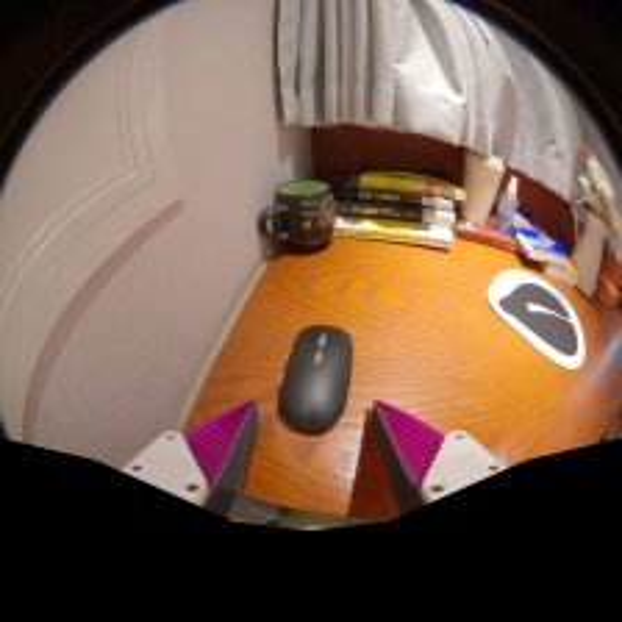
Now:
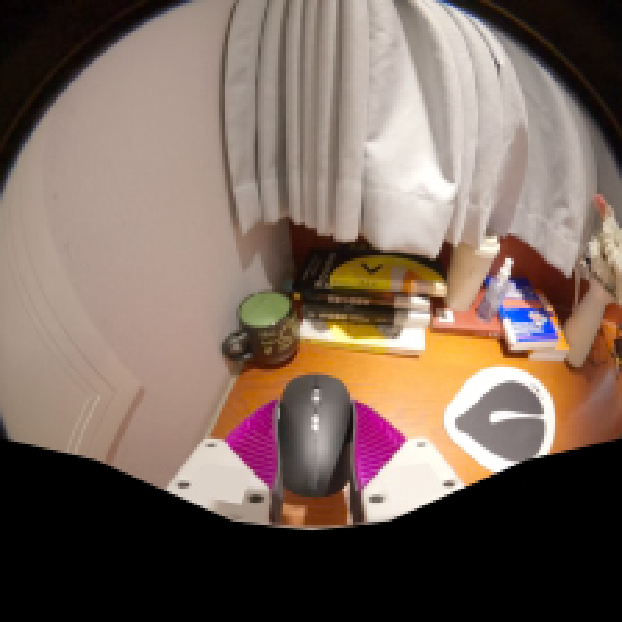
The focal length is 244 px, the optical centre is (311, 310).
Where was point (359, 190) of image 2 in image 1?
[392, 90]
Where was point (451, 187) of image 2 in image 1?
[461, 98]
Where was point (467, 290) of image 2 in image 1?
[482, 202]
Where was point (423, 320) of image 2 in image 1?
[448, 219]
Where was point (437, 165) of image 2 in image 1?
[448, 84]
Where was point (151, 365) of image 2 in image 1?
[196, 186]
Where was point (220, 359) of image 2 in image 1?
[255, 233]
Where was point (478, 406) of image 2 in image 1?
[515, 295]
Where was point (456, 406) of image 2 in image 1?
[495, 291]
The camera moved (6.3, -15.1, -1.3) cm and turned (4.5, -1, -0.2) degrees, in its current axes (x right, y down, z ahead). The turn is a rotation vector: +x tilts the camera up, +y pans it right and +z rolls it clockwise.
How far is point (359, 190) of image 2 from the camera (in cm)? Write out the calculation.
Match in image 1: (392, 90)
Lens distortion: too large to triangulate
Estimated depth ≈ 24.0 cm
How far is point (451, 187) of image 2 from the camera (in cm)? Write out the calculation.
Match in image 1: (461, 98)
Lens distortion: too large to triangulate
Estimated depth ≈ 20.8 cm
